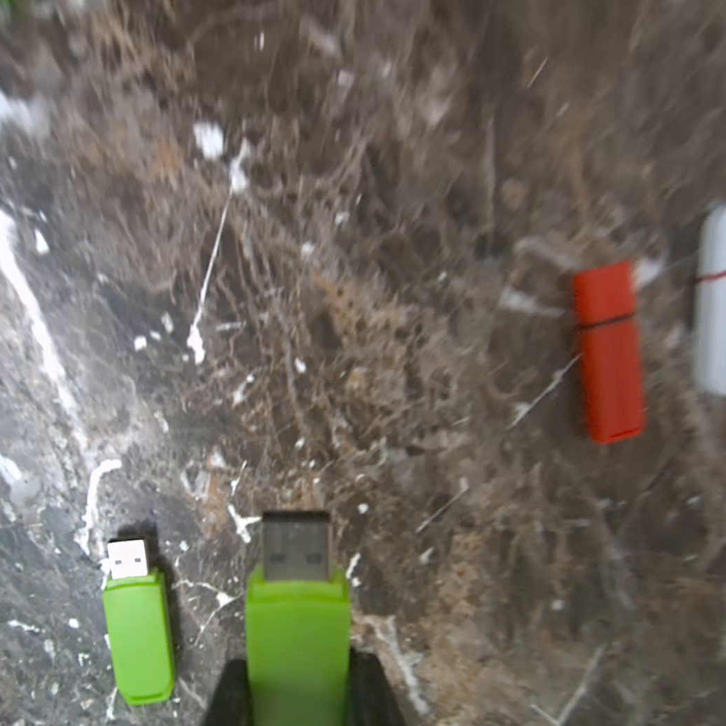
- Roughly how long would you say the green usb drive @ (133, 589) is?
- about 0.055 m
- Edge to edge, how wide is the red drive @ (606, 300)?
- about 0.019 m
- The green usb drive @ (133, 589): how wide?
- about 0.019 m
- Estimate depth: the green usb drive @ (133, 589).
- about 0.151 m
